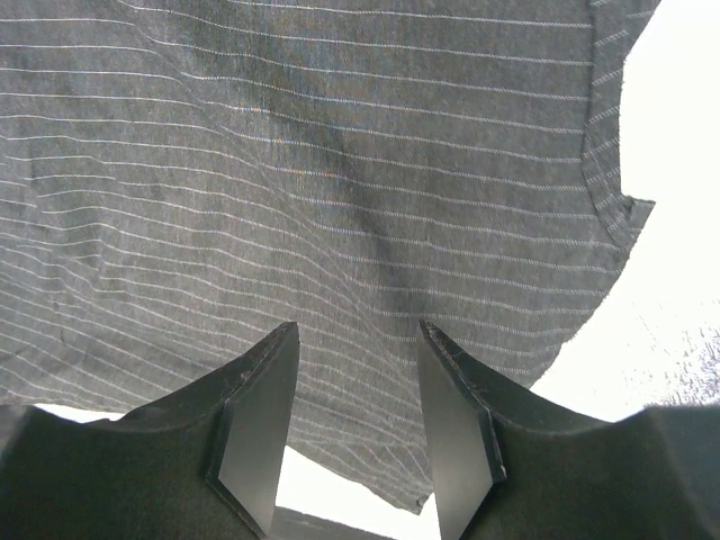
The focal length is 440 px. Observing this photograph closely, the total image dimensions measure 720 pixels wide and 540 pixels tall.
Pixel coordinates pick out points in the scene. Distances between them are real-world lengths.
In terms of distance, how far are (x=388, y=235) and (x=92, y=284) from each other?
8.52 inches

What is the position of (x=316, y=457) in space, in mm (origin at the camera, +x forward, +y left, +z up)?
(329, 33, -136)

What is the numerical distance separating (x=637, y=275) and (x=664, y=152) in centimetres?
5.6

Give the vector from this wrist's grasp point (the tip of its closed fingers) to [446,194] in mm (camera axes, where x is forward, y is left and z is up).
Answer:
(59, -42, 57)

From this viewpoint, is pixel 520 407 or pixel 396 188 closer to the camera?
pixel 520 407

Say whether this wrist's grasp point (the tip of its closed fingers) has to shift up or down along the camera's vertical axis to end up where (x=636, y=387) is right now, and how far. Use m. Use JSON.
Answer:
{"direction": "down", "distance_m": 0.040}

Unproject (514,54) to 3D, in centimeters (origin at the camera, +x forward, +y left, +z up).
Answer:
(17.3, -6.1, 8.7)

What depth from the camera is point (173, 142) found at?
0.772 ft

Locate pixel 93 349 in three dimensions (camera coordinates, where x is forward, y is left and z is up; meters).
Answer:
(0.334, 0.203, -0.057)

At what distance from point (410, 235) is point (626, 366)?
0.129 m

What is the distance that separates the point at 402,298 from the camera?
240 mm

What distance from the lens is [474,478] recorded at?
0.075 m

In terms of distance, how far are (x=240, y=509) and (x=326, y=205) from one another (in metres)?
0.167

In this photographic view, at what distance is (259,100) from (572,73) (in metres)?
0.137

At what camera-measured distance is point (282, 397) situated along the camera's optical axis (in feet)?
0.395

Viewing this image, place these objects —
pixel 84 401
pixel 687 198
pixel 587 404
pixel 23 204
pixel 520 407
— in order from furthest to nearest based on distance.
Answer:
pixel 84 401 → pixel 23 204 → pixel 587 404 → pixel 687 198 → pixel 520 407

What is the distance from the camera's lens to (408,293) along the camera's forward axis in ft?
0.777

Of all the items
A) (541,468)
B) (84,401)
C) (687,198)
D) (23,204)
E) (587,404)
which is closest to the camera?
(541,468)

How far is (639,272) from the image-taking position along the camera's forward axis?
200 mm

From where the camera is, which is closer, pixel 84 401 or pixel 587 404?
pixel 587 404

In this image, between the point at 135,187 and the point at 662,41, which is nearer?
the point at 662,41

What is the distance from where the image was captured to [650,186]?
182 mm

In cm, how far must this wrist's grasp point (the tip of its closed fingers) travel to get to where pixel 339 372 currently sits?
14.0

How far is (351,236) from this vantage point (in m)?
0.231

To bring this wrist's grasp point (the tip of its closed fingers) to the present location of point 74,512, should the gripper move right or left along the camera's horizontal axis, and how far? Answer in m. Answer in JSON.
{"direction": "left", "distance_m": 0.025}

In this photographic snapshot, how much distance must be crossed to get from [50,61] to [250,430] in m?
0.252

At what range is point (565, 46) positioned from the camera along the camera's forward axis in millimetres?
167
